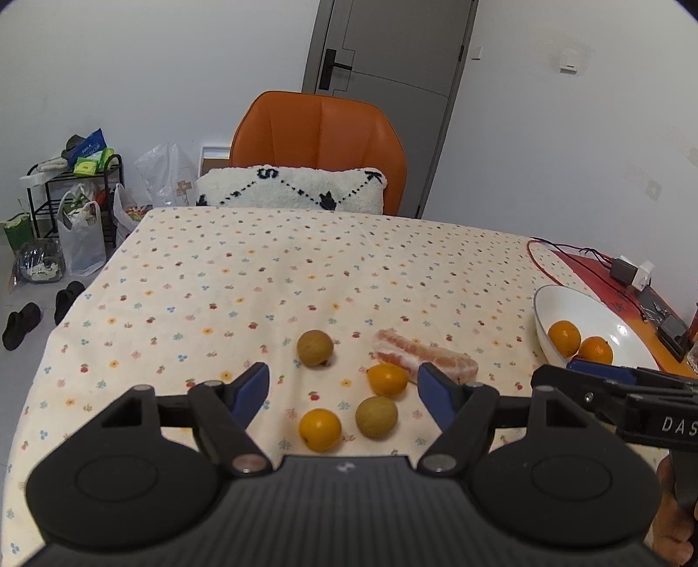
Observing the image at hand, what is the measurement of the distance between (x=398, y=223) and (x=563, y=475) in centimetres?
47.4

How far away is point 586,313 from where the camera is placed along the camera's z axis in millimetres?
339

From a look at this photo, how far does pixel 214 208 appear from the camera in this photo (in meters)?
0.426

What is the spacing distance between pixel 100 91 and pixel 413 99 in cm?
180.8

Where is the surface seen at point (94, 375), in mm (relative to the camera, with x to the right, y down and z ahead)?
(-181, 61, 176)

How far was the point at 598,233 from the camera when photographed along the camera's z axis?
2.776 ft

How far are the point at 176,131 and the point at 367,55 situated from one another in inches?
43.80

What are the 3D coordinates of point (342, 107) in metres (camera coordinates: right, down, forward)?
(-0.006, -0.526, 0.820)

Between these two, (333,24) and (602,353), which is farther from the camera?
(333,24)

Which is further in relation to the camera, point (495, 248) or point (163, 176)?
point (163, 176)

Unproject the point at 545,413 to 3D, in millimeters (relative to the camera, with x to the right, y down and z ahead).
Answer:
(55, 34, 72)

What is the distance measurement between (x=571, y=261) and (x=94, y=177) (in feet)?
6.608

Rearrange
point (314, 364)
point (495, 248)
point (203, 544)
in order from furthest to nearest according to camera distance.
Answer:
point (495, 248), point (314, 364), point (203, 544)

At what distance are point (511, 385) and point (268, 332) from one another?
21.4cm

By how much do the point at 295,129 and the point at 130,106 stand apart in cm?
128.6

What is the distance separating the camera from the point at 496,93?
4.207ft

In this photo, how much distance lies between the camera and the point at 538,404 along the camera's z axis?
0.255 ft

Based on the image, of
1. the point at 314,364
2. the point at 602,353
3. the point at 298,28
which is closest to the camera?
the point at 314,364

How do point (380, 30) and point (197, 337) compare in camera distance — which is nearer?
point (197, 337)

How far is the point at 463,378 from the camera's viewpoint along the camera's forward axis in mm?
232

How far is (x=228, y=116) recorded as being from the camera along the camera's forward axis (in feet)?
4.856

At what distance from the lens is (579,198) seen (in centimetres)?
91.4

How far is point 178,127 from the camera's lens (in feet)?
4.699
